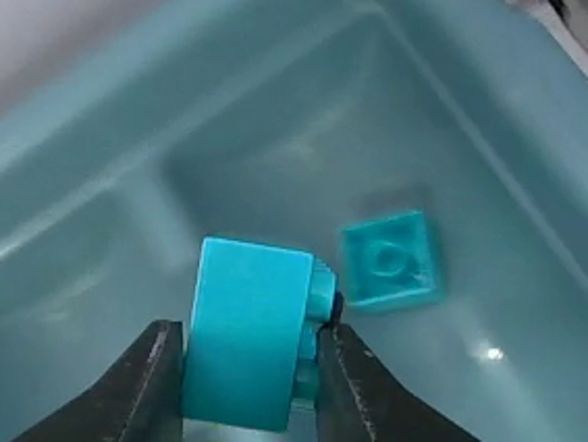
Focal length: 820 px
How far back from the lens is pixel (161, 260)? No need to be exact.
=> 30 centimetres
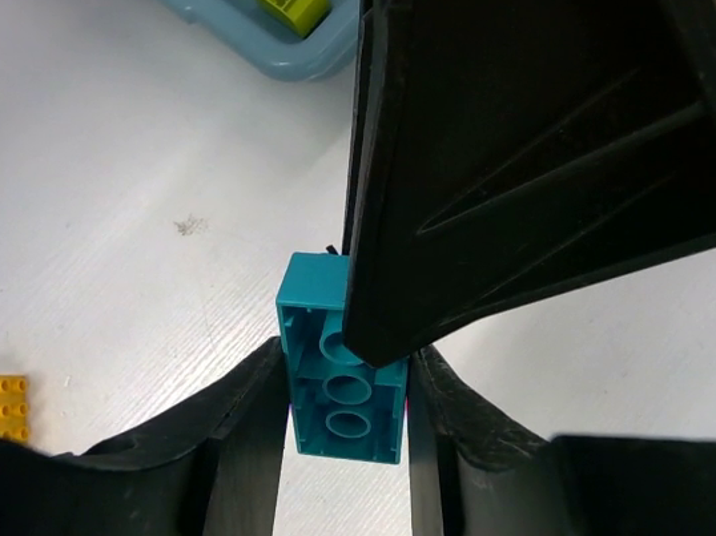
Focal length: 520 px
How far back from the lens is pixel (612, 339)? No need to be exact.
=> 34 centimetres
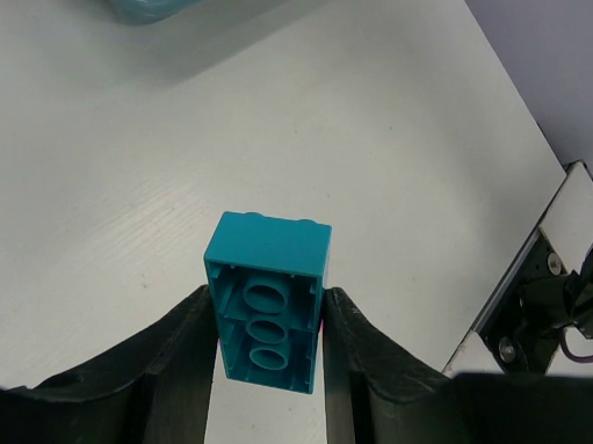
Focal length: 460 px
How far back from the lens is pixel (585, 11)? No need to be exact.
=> 62 centimetres
